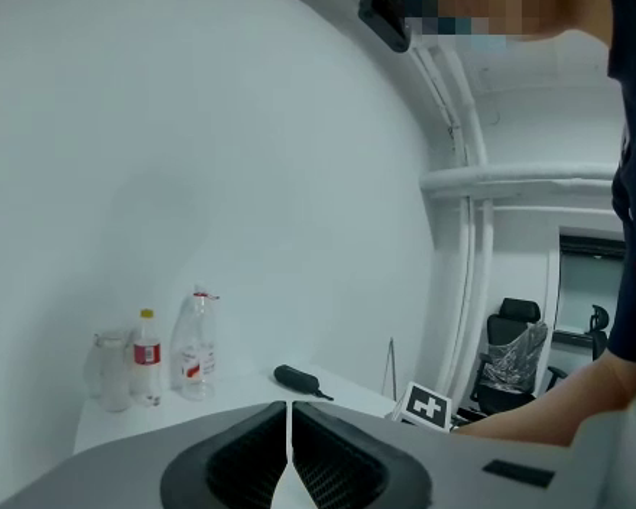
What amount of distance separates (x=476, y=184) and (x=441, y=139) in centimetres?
87.7

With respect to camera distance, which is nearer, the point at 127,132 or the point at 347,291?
the point at 127,132

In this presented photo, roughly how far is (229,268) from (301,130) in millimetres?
642

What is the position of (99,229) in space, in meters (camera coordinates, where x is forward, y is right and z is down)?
(0.367, -0.503, -0.084)

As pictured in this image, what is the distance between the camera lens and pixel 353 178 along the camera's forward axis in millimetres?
1125

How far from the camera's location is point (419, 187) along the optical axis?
6.129ft

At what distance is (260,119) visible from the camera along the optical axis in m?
0.729

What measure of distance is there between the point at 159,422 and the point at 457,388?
2.117 m

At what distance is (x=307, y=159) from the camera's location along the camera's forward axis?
2.913 ft

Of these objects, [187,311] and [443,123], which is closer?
[187,311]

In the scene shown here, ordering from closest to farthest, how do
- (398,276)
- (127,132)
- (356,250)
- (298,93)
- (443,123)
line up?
(127,132), (298,93), (356,250), (398,276), (443,123)

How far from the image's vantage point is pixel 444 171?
172.6 centimetres

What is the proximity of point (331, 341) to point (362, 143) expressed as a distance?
1080 millimetres

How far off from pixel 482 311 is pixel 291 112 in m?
1.917

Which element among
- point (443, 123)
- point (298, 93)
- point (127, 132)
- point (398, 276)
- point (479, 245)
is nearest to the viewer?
point (127, 132)

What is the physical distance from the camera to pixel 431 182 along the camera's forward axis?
5.965 ft

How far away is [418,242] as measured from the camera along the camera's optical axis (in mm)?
1797

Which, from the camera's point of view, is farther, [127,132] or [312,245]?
[312,245]

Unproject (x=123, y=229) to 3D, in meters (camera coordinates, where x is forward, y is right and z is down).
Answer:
(0.412, -0.464, -0.081)

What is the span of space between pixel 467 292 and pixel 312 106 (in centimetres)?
178.9

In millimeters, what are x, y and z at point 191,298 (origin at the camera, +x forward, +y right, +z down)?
(535, -352, 115)

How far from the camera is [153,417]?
0.327 m

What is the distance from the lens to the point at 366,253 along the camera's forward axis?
1198 millimetres
